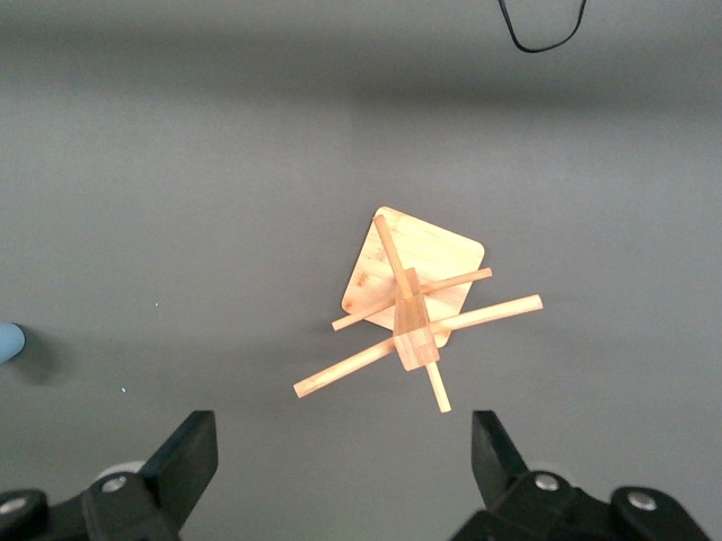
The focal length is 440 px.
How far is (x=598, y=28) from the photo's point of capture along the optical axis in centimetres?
57.0

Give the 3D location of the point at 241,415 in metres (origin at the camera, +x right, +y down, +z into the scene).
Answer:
(-0.189, 0.222, 0.672)

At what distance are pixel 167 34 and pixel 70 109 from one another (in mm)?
186

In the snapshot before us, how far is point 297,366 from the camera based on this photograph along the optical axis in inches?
25.84

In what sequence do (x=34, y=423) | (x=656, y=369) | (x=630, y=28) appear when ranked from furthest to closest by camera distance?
(x=34, y=423) > (x=656, y=369) > (x=630, y=28)

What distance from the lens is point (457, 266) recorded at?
0.608 m

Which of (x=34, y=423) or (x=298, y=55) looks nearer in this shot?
(x=298, y=55)

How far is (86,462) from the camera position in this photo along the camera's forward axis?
27.77 inches

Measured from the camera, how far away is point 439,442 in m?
0.650

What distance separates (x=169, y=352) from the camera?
67.2 centimetres

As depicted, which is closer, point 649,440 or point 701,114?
point 701,114

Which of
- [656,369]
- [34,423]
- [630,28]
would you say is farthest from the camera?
[34,423]

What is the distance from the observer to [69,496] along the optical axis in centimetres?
71.4

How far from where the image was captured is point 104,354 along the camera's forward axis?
682mm

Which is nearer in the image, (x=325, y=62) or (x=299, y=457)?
(x=325, y=62)

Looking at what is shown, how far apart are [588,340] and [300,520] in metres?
0.515

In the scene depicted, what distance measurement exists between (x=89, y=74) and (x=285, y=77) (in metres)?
0.294

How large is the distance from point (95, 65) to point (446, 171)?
1.750 ft

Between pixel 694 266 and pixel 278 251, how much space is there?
58.0 centimetres

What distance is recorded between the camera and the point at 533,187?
23.58 inches

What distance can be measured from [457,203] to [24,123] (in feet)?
2.152

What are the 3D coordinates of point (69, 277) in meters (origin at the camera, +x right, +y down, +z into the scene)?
(-0.459, 0.009, 0.673)

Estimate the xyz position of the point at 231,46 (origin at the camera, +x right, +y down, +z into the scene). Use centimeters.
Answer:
(-18.7, -31.9, 61.3)
